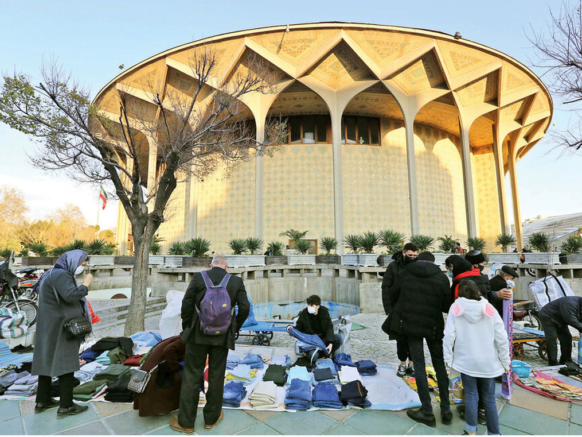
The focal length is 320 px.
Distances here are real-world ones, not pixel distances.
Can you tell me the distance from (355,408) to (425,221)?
19894 millimetres

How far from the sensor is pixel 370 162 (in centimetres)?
2102

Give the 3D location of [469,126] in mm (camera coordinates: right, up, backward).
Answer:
(11084, 5745, -20135)

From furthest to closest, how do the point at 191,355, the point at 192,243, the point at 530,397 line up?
the point at 192,243, the point at 530,397, the point at 191,355

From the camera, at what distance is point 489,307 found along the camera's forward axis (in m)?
2.74

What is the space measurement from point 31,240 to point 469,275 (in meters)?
35.5

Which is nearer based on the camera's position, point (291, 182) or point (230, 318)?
point (230, 318)

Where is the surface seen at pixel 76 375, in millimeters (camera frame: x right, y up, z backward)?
(-2629, -1925, -3880)

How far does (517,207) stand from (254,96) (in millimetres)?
20121

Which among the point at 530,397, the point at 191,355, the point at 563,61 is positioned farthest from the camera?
the point at 563,61

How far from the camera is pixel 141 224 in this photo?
704 centimetres

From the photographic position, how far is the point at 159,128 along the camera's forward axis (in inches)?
348

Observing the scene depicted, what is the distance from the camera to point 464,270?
3.67 m

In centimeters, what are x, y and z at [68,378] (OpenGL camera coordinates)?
(-209, -150, -297)

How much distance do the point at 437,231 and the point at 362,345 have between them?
17.9 m

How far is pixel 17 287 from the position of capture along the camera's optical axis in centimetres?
671

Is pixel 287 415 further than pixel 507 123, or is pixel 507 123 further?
pixel 507 123

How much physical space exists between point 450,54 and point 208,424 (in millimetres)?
21298

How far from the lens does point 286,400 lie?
10.7ft

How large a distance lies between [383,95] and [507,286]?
56.7 feet

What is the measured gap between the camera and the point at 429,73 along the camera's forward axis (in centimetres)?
1894

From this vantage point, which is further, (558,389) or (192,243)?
(192,243)

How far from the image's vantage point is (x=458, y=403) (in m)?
3.34
